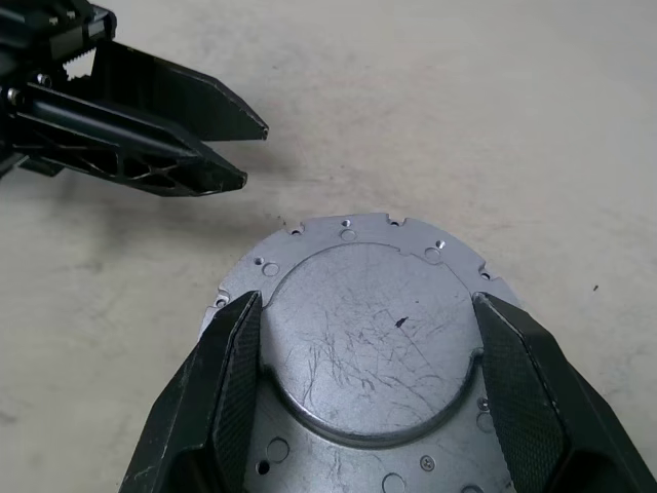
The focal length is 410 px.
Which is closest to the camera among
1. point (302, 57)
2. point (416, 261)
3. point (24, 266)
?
point (416, 261)

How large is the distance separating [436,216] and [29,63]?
0.503 ft

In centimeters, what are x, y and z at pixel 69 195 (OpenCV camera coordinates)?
(-10.7, -2.1, 16.7)

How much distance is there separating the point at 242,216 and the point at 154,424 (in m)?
0.12

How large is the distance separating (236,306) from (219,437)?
0.04 m

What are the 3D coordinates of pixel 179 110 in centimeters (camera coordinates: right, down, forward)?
(-5.9, -5.5, 16.3)

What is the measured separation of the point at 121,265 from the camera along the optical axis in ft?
0.49

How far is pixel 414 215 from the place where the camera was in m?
0.18

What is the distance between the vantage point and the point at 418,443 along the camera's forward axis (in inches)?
3.41

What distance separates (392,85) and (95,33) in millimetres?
153

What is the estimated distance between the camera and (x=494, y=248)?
164 mm

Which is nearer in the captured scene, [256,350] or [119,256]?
[256,350]

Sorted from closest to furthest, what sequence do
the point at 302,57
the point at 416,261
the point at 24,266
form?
the point at 416,261
the point at 24,266
the point at 302,57

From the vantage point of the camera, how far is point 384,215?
0.417 ft

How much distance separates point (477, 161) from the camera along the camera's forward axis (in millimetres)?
195

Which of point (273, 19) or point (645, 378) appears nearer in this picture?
point (645, 378)

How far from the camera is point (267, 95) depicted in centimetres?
22.6

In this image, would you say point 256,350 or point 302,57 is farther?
point 302,57

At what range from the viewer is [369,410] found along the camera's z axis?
0.293 feet

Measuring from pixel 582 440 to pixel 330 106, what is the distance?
195mm

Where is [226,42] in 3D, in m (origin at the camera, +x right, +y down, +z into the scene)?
(-0.062, -0.130, 0.256)

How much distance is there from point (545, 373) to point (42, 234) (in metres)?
0.17

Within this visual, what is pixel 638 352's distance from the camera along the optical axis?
13.4 cm
